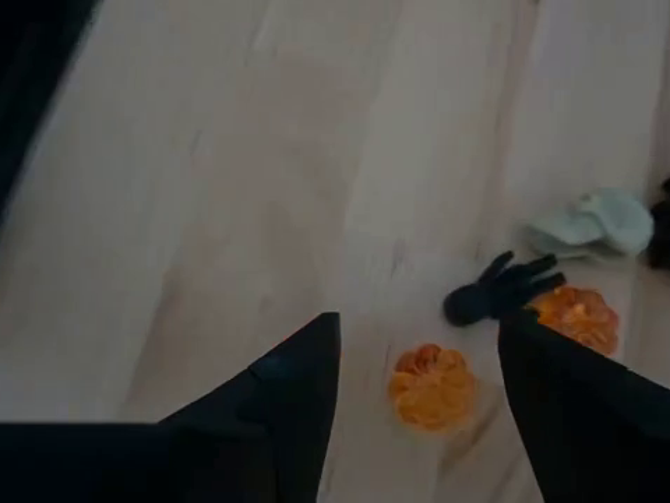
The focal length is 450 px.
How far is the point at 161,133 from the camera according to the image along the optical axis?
14.8 centimetres

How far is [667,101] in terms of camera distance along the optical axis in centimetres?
14.3

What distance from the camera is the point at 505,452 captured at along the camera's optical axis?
0.403ft

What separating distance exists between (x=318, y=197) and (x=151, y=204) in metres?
0.051

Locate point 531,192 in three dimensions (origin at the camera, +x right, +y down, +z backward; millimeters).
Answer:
(61, -18, -138)

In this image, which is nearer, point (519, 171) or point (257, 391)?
point (257, 391)

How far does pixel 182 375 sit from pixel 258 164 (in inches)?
2.59

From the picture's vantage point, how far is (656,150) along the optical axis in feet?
0.458

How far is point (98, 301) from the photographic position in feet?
0.448

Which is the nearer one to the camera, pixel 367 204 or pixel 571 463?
pixel 571 463

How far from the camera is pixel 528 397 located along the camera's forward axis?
0.284 ft

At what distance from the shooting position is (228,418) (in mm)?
61

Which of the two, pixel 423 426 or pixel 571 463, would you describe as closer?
pixel 571 463

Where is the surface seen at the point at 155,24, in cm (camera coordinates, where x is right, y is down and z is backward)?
(-5.9, -7.5, -15.7)

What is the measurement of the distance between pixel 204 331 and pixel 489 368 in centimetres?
8.2

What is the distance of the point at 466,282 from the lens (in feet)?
0.437

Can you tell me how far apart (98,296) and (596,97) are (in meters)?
0.167

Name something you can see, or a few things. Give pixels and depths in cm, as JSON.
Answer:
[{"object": "orange pumpkin", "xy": [433, 387], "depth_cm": 12.0}, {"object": "black spider", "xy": [501, 291], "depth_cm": 12.5}]
